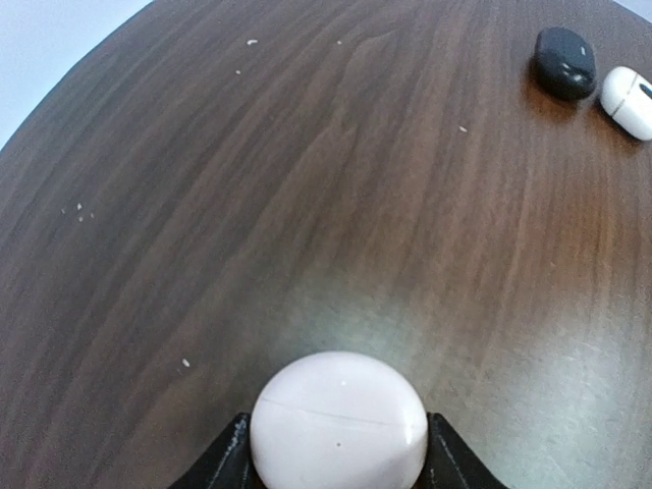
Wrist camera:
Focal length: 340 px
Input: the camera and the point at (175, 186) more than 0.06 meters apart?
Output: yes
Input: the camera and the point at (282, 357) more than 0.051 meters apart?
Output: yes
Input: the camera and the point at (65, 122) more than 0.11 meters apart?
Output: yes
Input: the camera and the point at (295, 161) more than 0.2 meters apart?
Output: no
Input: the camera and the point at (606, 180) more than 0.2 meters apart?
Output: no
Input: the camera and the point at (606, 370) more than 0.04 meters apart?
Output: yes
